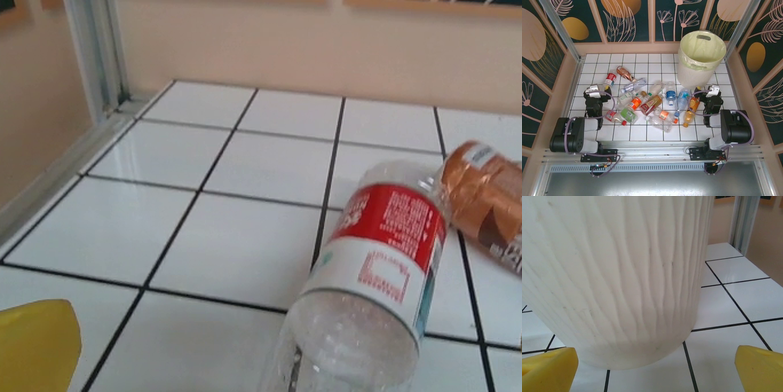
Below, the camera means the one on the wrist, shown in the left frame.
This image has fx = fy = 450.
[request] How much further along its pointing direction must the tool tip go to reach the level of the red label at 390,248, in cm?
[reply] 11.1 cm
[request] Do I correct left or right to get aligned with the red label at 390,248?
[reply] right
